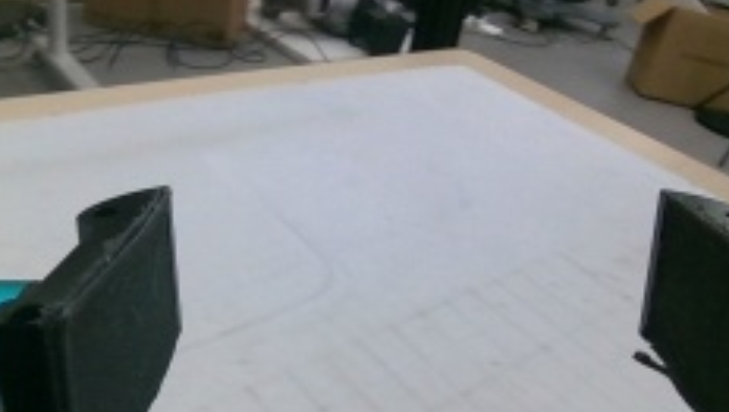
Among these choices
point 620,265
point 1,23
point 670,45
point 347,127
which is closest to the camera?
point 620,265

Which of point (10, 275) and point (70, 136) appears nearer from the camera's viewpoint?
point (10, 275)

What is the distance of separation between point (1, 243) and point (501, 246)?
267 mm

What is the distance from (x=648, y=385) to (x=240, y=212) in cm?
22.7

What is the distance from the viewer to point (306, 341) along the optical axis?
30.5 cm

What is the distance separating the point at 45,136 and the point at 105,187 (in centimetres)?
6.8

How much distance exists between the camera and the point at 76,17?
2.310 m

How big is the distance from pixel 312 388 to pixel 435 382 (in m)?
0.055

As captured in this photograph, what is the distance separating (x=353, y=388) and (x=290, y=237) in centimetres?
10.9

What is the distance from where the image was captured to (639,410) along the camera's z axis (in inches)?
12.15

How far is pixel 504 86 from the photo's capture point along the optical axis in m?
0.702

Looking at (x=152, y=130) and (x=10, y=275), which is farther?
(x=152, y=130)

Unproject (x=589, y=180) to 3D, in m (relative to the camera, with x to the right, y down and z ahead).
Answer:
(0.165, -0.019, 0.506)

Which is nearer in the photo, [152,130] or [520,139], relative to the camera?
[152,130]

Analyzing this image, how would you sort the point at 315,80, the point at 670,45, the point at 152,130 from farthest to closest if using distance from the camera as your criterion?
1. the point at 670,45
2. the point at 315,80
3. the point at 152,130

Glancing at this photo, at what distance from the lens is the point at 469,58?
776mm

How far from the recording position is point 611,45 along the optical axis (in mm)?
3332

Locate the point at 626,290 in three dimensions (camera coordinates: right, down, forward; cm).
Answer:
(14.8, 4.8, 39.0)

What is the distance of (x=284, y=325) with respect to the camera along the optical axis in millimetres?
311

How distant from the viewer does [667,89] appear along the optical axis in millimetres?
2743

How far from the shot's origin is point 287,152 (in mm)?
452

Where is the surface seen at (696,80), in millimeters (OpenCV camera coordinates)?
(1301, -495, 2701)

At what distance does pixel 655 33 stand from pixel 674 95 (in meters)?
0.262
